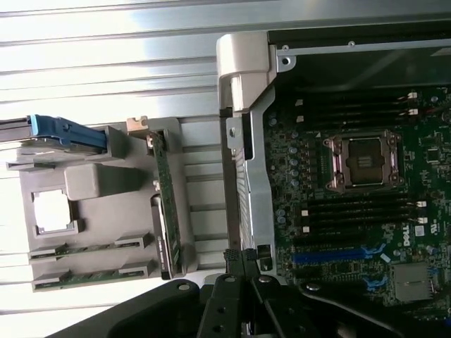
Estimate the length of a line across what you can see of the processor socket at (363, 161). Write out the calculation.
True span ≈ 8.4 cm
Opposite edges: (332, 164), (396, 159)
Span in pixels = √((396 − 332)² + (164 − 159)²) = 64 px
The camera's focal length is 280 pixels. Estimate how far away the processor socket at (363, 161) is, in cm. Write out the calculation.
Depth = focal length × true span ÷ span in pixels = 280 × 8.4 ÷ 64 = 36.8 cm
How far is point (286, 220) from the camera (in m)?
0.35
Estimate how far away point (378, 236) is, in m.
0.36
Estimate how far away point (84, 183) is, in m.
0.23
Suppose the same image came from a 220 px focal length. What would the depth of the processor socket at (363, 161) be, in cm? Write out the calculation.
Depth = focal length × true span ÷ span in pixels = 220 × 8.4 ÷ 64 = 28.9 cm
